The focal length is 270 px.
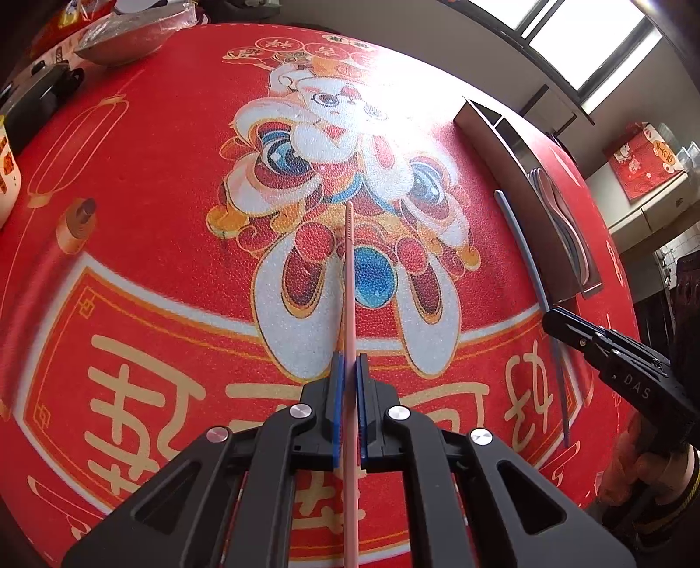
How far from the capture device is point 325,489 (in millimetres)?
107

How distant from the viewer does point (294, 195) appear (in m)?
0.162

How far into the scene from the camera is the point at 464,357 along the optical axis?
0.519ft

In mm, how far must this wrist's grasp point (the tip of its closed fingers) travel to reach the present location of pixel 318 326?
23

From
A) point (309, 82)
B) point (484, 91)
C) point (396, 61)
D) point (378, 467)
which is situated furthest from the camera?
point (484, 91)

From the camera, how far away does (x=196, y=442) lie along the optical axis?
0.061m

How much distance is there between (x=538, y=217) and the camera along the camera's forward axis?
21.3 cm

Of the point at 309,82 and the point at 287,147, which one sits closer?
the point at 287,147

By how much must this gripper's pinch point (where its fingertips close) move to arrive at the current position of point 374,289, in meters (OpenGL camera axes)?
(0.016, 0.035, -0.025)

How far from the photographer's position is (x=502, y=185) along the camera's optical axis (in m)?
0.251

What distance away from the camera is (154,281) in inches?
4.59

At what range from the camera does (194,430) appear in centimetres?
9.9

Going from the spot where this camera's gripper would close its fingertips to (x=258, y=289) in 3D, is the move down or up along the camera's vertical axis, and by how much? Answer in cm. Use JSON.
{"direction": "up", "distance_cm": 3.6}

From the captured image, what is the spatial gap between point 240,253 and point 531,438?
0.807ft

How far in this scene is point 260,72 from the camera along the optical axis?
0.696ft

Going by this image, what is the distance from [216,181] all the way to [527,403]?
27.5 centimetres

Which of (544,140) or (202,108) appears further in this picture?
(544,140)

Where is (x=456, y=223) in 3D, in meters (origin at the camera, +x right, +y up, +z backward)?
(0.088, 0.055, -0.202)

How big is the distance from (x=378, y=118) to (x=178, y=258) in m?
0.223

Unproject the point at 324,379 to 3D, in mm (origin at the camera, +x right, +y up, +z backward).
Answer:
(-9, -34, -100)

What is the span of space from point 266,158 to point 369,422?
0.174m

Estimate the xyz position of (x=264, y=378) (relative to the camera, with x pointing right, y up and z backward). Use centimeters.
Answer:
(-4.0, -4.2, -11.9)

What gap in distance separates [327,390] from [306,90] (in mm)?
272

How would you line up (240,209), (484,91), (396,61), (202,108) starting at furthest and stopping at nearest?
1. (484,91)
2. (396,61)
3. (202,108)
4. (240,209)

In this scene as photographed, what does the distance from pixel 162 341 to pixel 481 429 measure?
14.0 cm

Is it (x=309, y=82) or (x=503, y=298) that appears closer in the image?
(x=503, y=298)

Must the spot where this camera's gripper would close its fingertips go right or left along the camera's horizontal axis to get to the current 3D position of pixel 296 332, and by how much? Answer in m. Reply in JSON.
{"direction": "left", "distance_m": 0.025}
